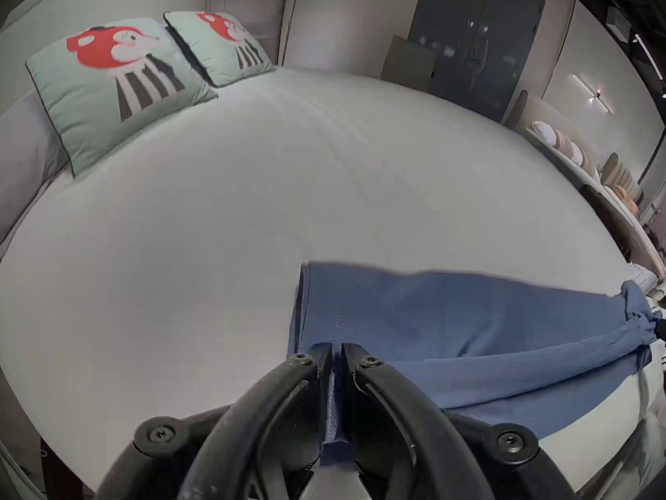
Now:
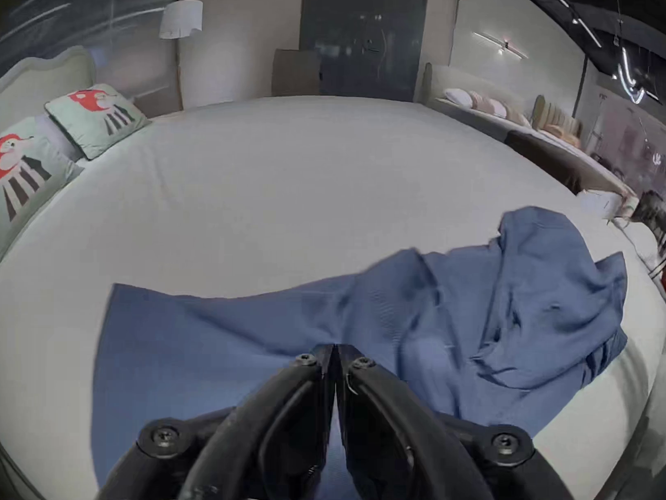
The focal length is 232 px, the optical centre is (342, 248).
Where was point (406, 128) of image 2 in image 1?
[535, 172]
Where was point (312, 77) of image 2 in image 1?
[424, 74]
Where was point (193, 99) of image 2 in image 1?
[295, 58]
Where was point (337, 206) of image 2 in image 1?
[544, 244]
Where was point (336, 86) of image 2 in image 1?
[434, 86]
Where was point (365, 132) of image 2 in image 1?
[516, 169]
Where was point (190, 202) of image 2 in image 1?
[454, 200]
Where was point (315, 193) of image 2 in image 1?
[530, 229]
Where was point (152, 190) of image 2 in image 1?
[391, 165]
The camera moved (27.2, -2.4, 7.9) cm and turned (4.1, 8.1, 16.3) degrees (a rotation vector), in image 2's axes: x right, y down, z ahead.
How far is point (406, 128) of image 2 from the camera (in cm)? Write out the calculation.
In image 1: (535, 172)
Lens distortion: too large to triangulate
Depth by eye ≈ 57.0 cm
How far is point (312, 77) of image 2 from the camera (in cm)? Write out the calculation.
In image 1: (424, 74)
Lens distortion: too large to triangulate
Depth by eye ≈ 146.6 cm
